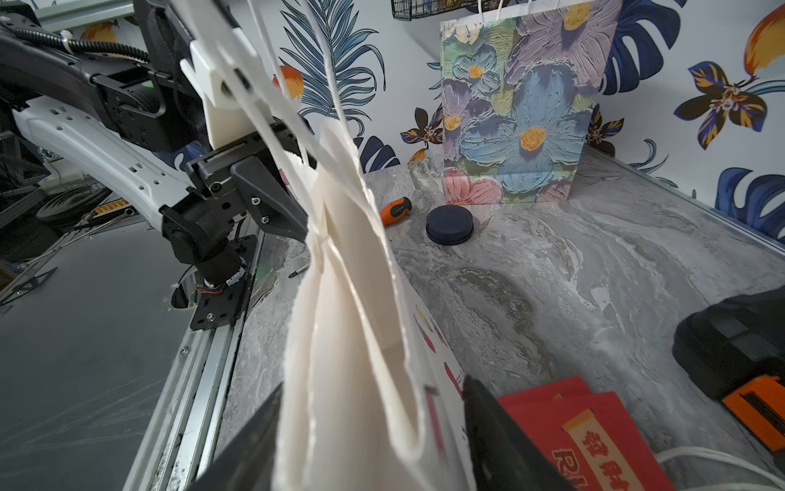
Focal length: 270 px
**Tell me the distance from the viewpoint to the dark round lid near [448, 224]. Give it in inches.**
approx. 18.6 in

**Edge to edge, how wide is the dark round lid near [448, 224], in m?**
approx. 0.078 m

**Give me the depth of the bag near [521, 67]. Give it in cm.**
approx. 38.4 cm

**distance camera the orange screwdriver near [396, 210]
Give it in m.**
approx. 0.522 m

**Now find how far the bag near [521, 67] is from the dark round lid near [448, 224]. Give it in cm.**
approx. 23.3 cm

